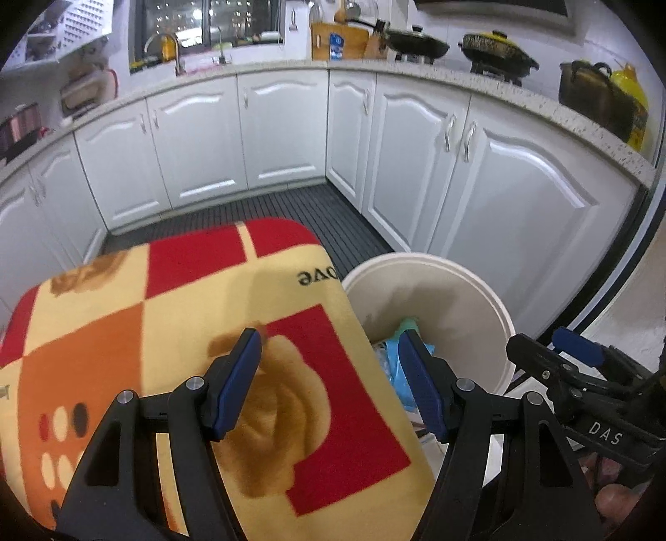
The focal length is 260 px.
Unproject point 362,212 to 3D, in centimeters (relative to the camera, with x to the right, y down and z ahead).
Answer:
(15.3, -27.7, 116.0)

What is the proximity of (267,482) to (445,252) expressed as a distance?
0.76m

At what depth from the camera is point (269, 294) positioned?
0.24m

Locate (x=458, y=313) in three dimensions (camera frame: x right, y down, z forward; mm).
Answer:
(225, 72, 404)

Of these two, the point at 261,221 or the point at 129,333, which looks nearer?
the point at 129,333

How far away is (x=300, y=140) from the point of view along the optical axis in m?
1.27

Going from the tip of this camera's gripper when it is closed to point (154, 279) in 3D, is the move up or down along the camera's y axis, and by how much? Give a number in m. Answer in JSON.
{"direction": "up", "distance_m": 0.026}

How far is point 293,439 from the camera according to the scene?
0.15 m

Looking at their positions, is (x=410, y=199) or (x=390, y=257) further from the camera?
(x=410, y=199)

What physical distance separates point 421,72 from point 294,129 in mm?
840

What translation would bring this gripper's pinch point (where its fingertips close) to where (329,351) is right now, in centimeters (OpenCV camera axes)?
(0.0, 3.0, 7.3)

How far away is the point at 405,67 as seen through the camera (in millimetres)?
567

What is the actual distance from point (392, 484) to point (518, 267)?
564mm

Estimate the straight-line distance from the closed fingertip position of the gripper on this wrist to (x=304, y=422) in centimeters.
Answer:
8.0

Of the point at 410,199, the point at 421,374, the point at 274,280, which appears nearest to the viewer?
the point at 421,374

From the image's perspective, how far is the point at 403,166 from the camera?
0.80 metres

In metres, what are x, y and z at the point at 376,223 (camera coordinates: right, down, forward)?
(0.199, -0.211, 1.077)

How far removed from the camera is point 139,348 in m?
0.18

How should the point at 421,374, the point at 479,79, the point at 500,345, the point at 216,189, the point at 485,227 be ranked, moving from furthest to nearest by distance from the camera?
the point at 216,189 > the point at 485,227 > the point at 479,79 > the point at 500,345 > the point at 421,374

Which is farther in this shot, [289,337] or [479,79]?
[479,79]

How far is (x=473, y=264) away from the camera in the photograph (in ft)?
2.07

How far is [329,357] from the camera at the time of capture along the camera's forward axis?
0.654 feet

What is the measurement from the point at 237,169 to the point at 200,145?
25.1 centimetres

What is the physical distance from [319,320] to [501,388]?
0.763 ft

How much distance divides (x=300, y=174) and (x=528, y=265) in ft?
4.15

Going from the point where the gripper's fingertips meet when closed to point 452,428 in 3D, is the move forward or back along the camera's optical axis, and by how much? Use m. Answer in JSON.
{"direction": "back", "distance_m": 0.075}

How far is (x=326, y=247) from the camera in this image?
1096 millimetres
